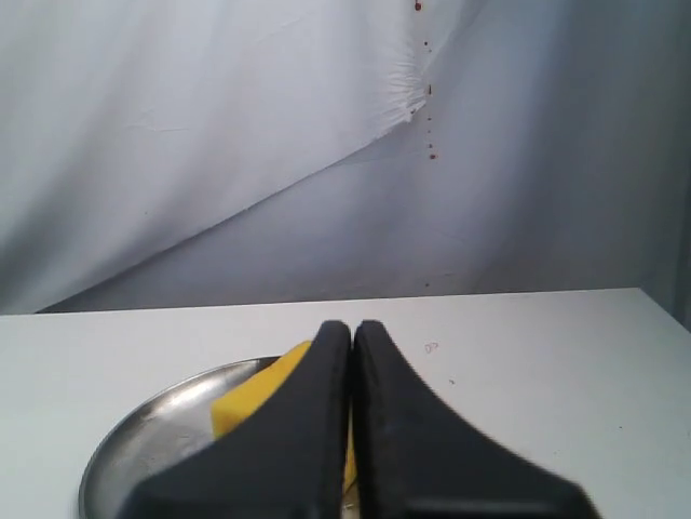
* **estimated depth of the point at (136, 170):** 0.909 m
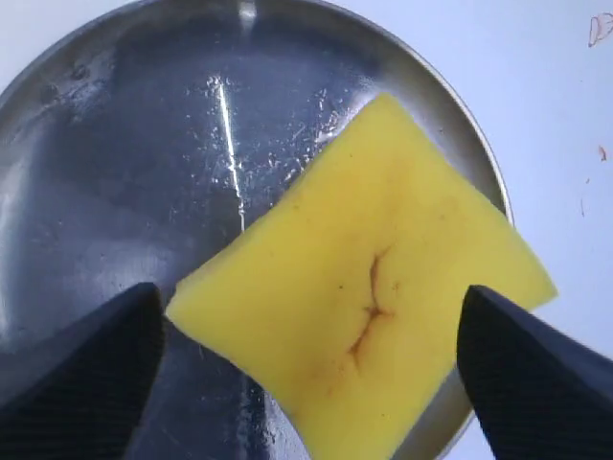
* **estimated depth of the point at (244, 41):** 0.236 m
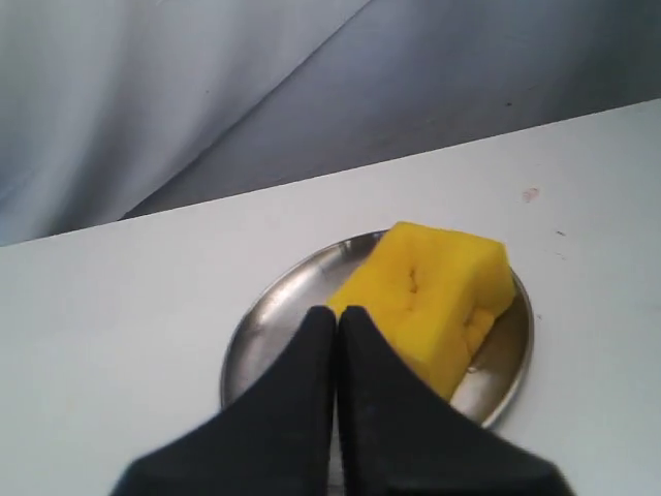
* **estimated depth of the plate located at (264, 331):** 0.487 m
